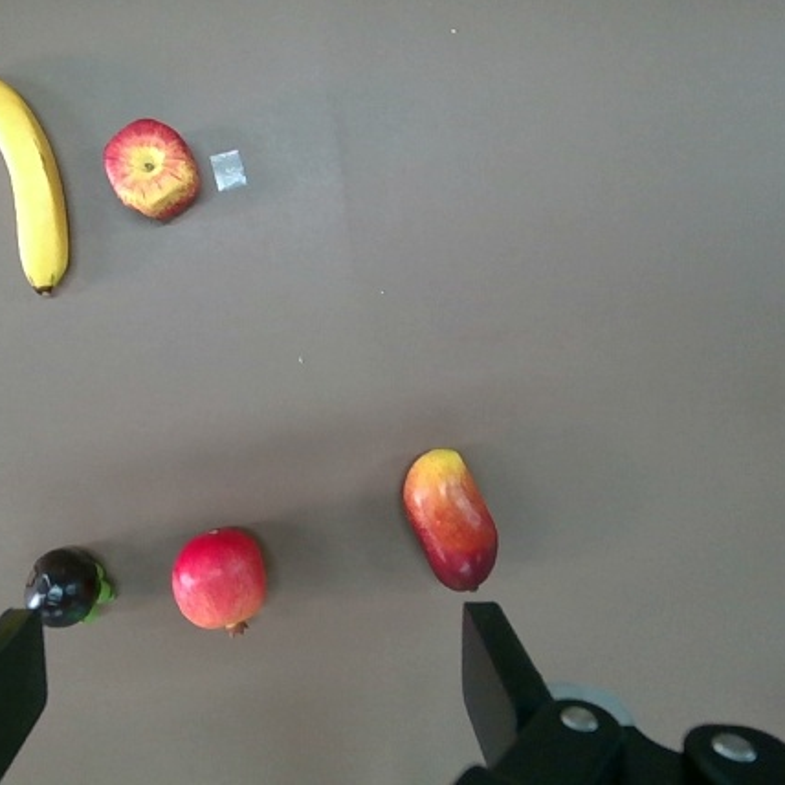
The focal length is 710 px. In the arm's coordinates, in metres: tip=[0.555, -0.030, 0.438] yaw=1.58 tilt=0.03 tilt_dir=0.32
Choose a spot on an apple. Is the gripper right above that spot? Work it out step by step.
Apple: pixel (153, 169)
Where the gripper would land: (286, 363)
Offset right in the image ≈ -0.096 m
Offset up in the image ≈ 0.157 m
Image right, in the arm's axes = (cos(yaw), sin(yaw)) = (cos(1.58), sin(1.58)) = (-0.009, 1.000)
Image up, in the arm's axes = (-sin(yaw), cos(yaw)) = (-1.000, -0.009)
Move = offset right × image right + offset up × image up = -0.096 × (-0.009, 1.000) + 0.157 × (-1.000, -0.009) = (-0.156, -0.097) m
Target = tip + move = (0.555, -0.030) + (-0.156, -0.097) = (0.399, -0.127) m
Length of the move = √((-0.156)² + (-0.097)²) = 0.184 m
Lined up (within 0.02 m)? 0.184 ≥ 0.02, so no
